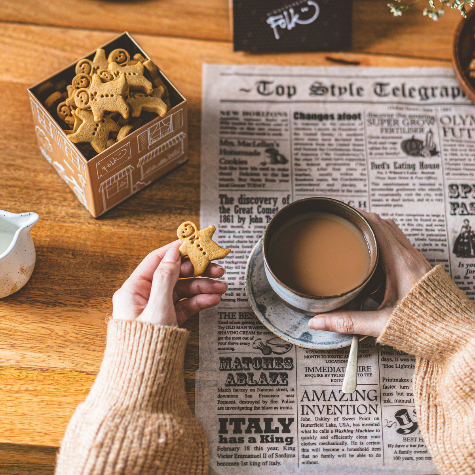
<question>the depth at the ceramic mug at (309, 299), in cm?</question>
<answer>58.7cm</answer>
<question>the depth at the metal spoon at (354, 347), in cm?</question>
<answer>63.6cm</answer>
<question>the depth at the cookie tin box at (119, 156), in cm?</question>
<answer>64.5cm</answer>
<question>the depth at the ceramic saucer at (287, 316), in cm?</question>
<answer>65.0cm</answer>
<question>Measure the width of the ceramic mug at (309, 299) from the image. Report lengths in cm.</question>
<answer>10.0cm</answer>
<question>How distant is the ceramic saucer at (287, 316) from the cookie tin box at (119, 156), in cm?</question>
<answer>21.0cm</answer>
